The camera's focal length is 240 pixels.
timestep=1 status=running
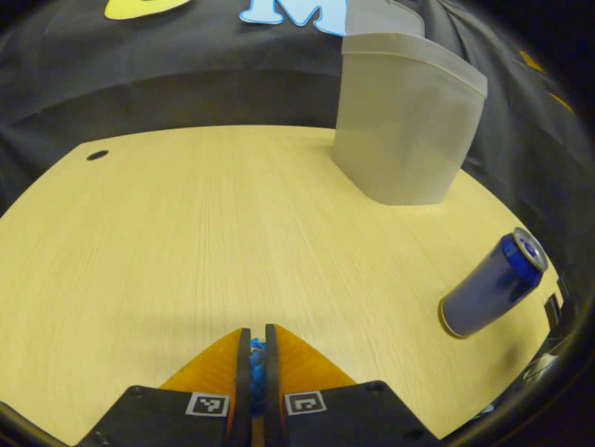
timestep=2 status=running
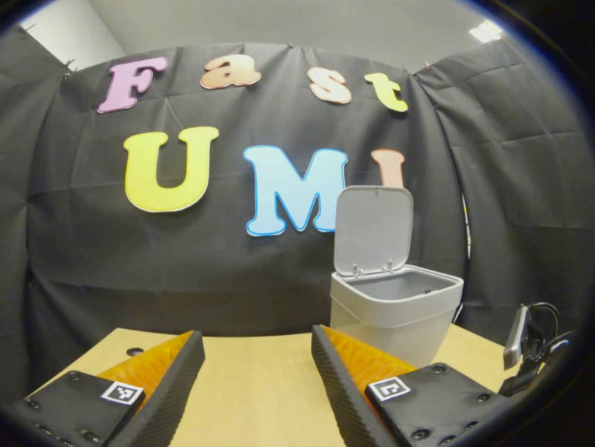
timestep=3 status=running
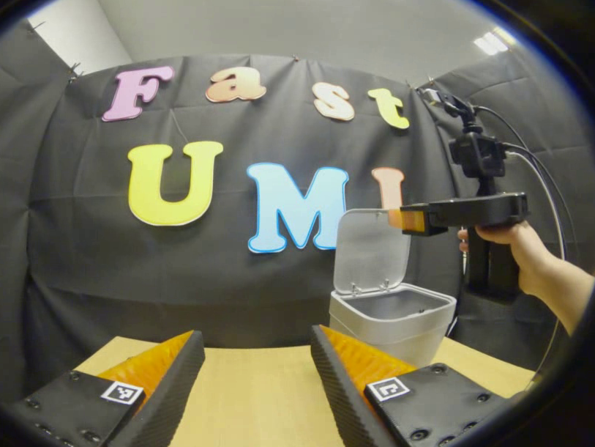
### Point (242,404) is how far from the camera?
Roughly 14.8 inches.

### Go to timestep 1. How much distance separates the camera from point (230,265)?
Roughly 8.4 inches.

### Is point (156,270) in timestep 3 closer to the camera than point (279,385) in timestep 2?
No.

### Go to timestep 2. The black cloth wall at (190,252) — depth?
Roughly 27.1 inches.

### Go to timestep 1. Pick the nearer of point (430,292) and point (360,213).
Point (430,292).

